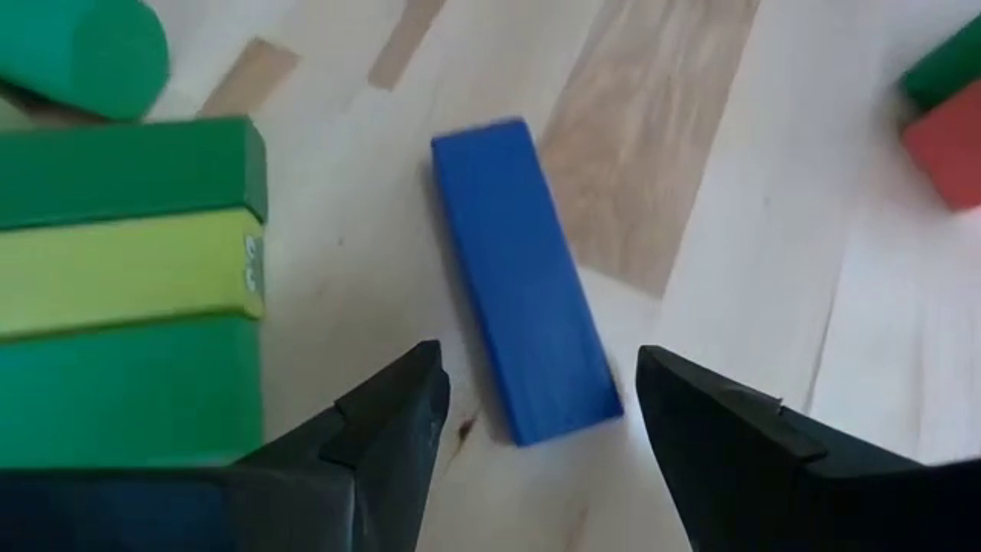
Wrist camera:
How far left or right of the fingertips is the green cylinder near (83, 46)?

left by 10.3 centimetres

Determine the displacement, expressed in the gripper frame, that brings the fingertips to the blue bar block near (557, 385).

right by 0.2 centimetres, then down by 0.3 centimetres, then back by 0.5 centimetres

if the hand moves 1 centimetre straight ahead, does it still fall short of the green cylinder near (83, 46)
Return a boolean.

true

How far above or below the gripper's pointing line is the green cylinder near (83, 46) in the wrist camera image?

up by 6.6 centimetres

